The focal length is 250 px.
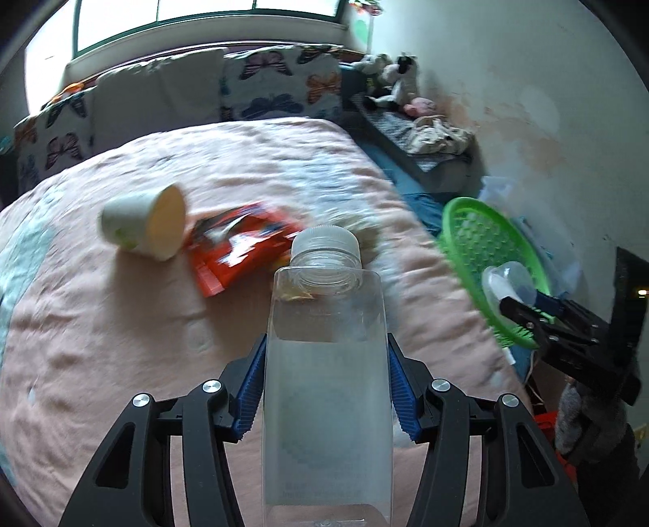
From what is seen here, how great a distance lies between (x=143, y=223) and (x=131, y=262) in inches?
2.65

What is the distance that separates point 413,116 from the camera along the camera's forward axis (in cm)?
93.7

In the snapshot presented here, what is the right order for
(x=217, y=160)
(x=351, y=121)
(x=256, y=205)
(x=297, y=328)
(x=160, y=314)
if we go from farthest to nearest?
(x=351, y=121) > (x=217, y=160) > (x=256, y=205) > (x=160, y=314) > (x=297, y=328)

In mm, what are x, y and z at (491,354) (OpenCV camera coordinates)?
(184, 85, 219)

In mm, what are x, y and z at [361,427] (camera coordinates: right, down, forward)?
(16, 64, 91)

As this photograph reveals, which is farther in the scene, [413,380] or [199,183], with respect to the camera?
[199,183]

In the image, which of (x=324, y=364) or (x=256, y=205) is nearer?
(x=324, y=364)

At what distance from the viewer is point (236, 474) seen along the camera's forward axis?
12.7 centimetres

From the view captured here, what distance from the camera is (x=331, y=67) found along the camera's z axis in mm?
856

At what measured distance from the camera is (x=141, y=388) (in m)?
0.14

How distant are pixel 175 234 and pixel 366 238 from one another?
180 millimetres

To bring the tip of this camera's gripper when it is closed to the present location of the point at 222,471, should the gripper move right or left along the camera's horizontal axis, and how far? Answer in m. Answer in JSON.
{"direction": "left", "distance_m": 0.025}

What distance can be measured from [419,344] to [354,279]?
0.433ft

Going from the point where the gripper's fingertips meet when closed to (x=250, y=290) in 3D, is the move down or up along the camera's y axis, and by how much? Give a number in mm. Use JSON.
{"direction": "up", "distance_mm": 23}

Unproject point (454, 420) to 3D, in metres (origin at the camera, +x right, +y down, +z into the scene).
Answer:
(0.039, 0.044, 0.059)

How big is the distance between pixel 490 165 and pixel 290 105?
2.932 ft

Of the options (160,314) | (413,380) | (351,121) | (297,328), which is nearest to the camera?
(413,380)

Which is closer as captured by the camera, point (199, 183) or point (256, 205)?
point (256, 205)

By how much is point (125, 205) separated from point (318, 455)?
0.24 metres

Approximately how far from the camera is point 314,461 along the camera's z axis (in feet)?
0.27

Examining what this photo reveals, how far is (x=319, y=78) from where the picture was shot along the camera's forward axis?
0.86 meters

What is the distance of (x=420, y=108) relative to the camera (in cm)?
90.0

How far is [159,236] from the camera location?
0.18 metres

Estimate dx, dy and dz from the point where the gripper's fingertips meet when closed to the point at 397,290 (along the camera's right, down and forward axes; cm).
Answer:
(7.5, -2.0, 11.5)

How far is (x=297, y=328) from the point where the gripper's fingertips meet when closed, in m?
0.03

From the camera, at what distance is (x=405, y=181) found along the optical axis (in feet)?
3.13

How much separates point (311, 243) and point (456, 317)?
0.612 ft
